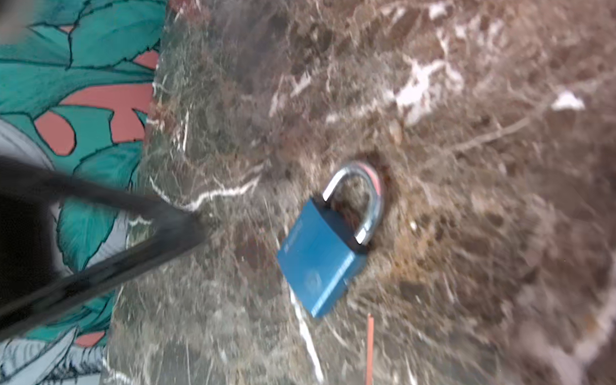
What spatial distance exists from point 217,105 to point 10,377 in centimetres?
40.5

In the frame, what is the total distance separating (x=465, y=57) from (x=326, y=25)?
10.4 cm

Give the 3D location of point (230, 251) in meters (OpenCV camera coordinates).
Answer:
(-0.054, 0.042, 0.256)

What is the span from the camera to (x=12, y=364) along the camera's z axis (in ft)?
1.44

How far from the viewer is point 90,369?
48.8 cm

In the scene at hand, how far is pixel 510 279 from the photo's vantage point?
0.349 ft

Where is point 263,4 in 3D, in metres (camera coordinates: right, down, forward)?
(-0.031, -0.135, 0.283)

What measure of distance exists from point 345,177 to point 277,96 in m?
0.10

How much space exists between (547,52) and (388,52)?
7.7cm

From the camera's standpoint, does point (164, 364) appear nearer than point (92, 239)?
Yes

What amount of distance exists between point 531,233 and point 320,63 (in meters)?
0.16

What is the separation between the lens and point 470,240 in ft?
0.40

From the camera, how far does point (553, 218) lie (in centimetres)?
10.0

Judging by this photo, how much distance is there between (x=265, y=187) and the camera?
0.776 feet

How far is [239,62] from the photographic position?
298 millimetres

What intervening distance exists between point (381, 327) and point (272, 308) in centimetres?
8.4

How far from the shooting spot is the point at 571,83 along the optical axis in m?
0.10

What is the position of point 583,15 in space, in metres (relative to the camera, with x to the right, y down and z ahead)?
(0.094, -0.057, 0.106)

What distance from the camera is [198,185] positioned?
0.32 m

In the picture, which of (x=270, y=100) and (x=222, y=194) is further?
(x=222, y=194)

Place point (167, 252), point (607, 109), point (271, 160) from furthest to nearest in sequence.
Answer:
1. point (271, 160)
2. point (167, 252)
3. point (607, 109)

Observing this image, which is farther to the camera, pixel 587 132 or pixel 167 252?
pixel 167 252

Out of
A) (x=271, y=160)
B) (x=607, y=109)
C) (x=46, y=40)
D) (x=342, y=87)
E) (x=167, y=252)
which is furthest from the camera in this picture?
(x=46, y=40)
